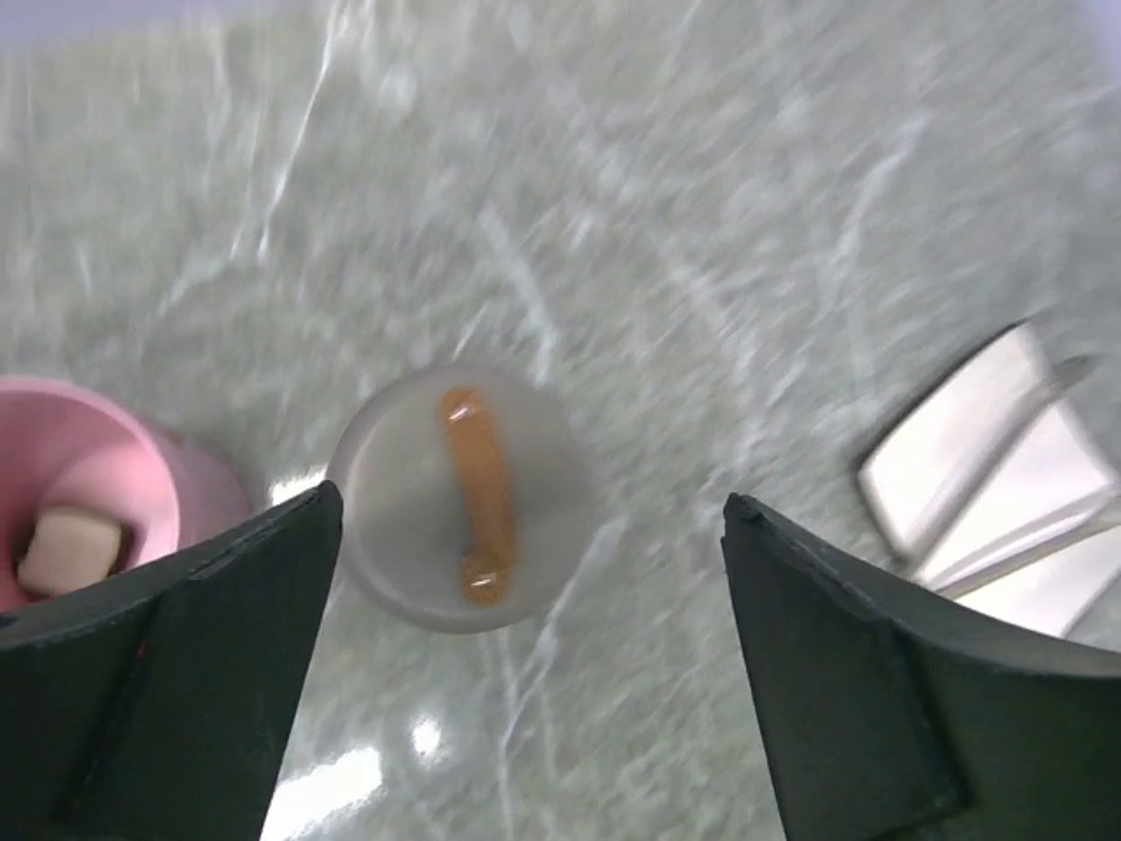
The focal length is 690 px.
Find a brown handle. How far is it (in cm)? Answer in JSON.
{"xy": [477, 496], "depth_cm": 25.5}
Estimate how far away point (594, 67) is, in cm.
49.4
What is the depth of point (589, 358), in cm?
46.1
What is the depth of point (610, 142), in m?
0.489
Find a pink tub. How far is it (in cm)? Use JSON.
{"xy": [88, 491], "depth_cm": 36.4}
